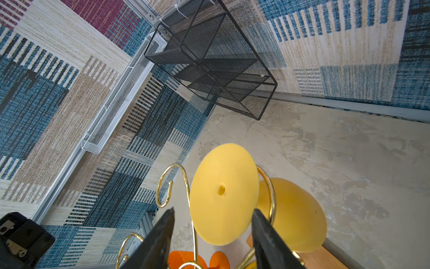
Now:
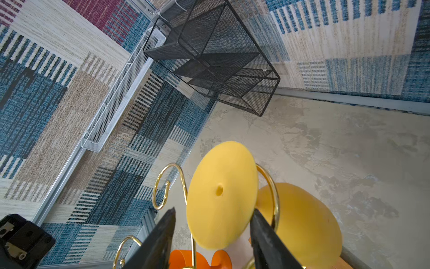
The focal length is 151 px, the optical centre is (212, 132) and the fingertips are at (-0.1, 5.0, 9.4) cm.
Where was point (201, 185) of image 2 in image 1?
[203, 185]
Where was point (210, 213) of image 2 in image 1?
[213, 211]
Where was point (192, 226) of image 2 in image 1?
[196, 222]
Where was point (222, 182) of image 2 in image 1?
[224, 181]
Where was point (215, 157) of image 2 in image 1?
[216, 158]
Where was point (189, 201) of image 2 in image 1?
[191, 199]
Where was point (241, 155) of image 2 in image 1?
[242, 156]
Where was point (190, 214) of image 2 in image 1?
[193, 211]
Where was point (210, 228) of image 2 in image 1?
[214, 224]
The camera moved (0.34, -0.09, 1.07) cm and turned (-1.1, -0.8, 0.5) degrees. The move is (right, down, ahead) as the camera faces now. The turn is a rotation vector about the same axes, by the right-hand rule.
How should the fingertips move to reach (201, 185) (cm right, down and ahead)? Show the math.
Match in image 1: (203, 185)
Lens distortion: small
With the camera's turn undone = (203, 185) rotated by (1.1, 0.8, -0.5) degrees = (206, 182)
Shift in x = 206 − 201 = 5 px, too small to triangulate
Depth by eye ≈ 13.3 cm
Right of the camera ≈ -1.0 cm
Down from the camera ≈ 4.3 cm
Offset = (right, down, depth) − fingertips = (-1.0, 4.3, 13.3) − (-0.1, 5.0, 9.4) = (-0.9, -0.7, 3.9) cm
Between the fingers? no
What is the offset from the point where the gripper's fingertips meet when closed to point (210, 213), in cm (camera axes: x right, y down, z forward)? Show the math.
Match in image 1: (213, 211)
Lens distortion: small
With the camera's turn undone = (213, 211) rotated by (1.1, 0.8, -0.5) degrees = (216, 207)
Shift in x = 216 − 210 = 6 px, too small to triangulate
Depth by eye ≈ 11.3 cm
Right of the camera ≈ -0.2 cm
Down from the camera ≈ 5.6 cm
Offset = (right, down, depth) − fingertips = (-0.2, 5.6, 11.3) − (-0.1, 5.0, 9.4) = (-0.1, 0.6, 1.9) cm
Between the fingers? maybe
